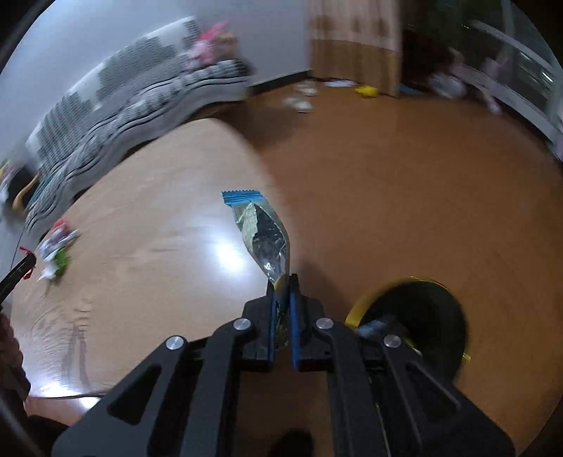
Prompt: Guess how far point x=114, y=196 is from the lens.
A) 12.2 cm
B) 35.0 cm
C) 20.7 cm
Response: B

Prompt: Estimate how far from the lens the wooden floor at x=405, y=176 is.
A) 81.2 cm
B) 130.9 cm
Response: A

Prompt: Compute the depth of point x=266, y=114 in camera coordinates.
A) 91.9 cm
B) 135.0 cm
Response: B

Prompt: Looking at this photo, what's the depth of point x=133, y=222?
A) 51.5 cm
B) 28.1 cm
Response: B

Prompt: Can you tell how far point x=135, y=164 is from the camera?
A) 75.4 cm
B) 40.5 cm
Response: B

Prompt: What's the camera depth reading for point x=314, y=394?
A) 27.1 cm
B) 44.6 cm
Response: B

